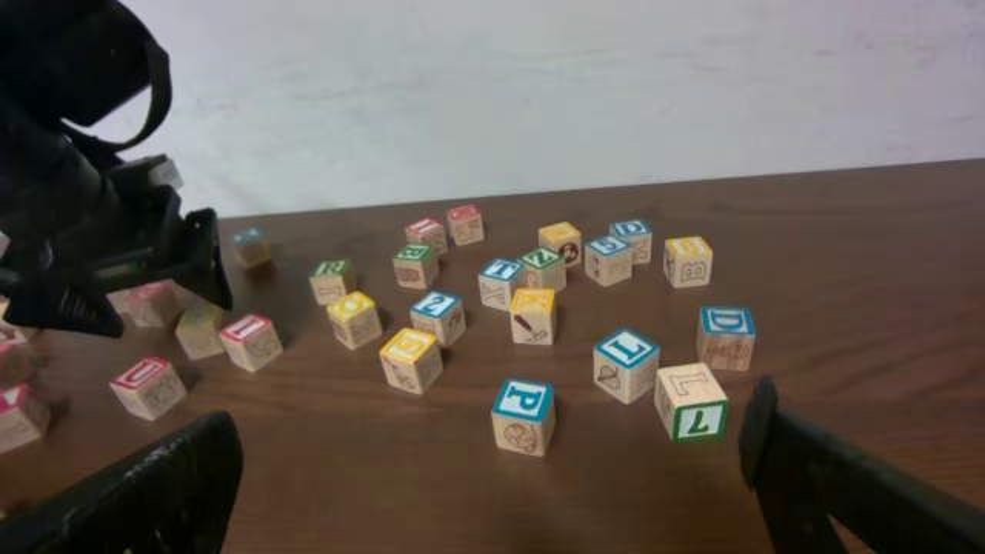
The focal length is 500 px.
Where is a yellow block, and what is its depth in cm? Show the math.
Location: (357, 302)
Edges: (333, 315), (367, 297)
Apparent size = sqrt((367 - 333)^2 + (315 - 297)^2) = 38 px
Actual size: about 2.9 cm
Depth = focal length * actual size / apparent size = 500 * 2.9 / 38 = 38.2 cm
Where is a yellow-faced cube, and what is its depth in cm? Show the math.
Location: (411, 353)
Edges: (389, 383), (435, 337)
Apparent size = sqrt((435 - 389)^2 + (383 - 337)^2) = 65 px
Actual size: about 4.7 cm
Depth = focal length * actual size / apparent size = 500 * 4.7 / 65 = 36.2 cm
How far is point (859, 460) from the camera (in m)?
0.07
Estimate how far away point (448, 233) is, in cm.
55.3
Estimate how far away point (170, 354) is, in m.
0.42
